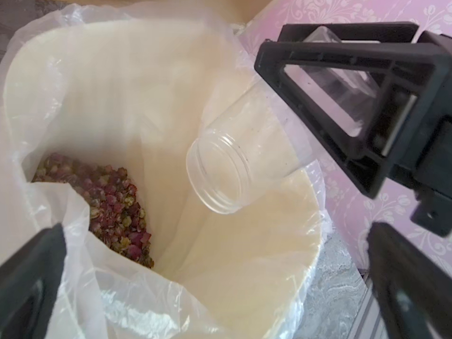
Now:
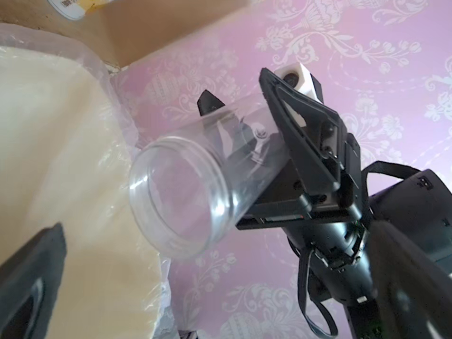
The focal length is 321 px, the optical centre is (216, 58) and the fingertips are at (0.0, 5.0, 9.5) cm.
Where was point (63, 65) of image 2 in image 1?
[190, 27]
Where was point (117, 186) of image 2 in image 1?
[260, 128]
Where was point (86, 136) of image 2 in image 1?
[225, 88]
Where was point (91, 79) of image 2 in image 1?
[216, 36]
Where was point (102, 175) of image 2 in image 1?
[246, 120]
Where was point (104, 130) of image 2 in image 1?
[238, 79]
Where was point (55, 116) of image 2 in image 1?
[196, 74]
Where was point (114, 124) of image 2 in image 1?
[246, 73]
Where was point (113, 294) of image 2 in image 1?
[276, 220]
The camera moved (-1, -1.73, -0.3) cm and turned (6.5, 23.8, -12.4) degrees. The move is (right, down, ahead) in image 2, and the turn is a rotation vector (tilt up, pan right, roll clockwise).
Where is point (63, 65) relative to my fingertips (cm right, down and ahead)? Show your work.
In image 1: (190, 27)
Lens distortion: small, but non-square pixels can throw off triangulation
Estimated depth ≈ 25.2 cm
Right of the camera = (x - centre x) × depth / focal length = (63 - 216) × 25.2 / 321 = -12.0 cm
Down from the camera = (y - centre y) × depth / focal length = (65 - 58) × 25.2 / 321 = 0.5 cm
Offset = (right, down, depth) - fingertips = (-12.0, 0.5, 25.2) - (0.0, 5.0, 9.5) = (-12.0, -4.5, 15.7) cm
Is that point where the fingertips would close? no
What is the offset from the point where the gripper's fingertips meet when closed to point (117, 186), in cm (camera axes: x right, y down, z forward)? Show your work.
In image 1: (260, 128)
Lens distortion: small, but non-square pixels can throw off triangulation
Estimated depth ≈ 27.1 cm
Right of the camera ≈ -8.4 cm
Down from the camera ≈ 10.1 cm
Offset = (right, down, depth) - fingertips = (-8.4, 10.1, 27.1) - (0.0, 5.0, 9.5) = (-8.4, 5.1, 17.6) cm
Is that point where the fingertips would close? no
